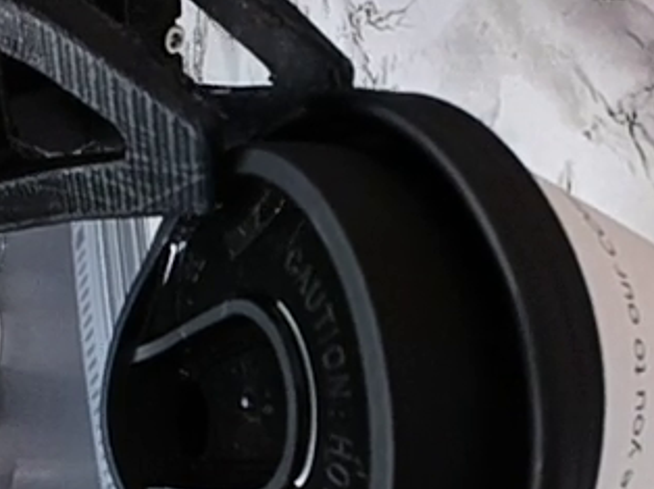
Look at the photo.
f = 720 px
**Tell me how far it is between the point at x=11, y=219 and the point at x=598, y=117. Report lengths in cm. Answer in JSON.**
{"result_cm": 15.7}

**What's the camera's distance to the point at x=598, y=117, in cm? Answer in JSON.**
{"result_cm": 19.4}

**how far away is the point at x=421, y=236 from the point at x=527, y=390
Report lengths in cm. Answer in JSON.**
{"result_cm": 2.1}

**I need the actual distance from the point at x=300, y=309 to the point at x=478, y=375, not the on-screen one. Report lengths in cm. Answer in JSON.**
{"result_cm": 2.6}

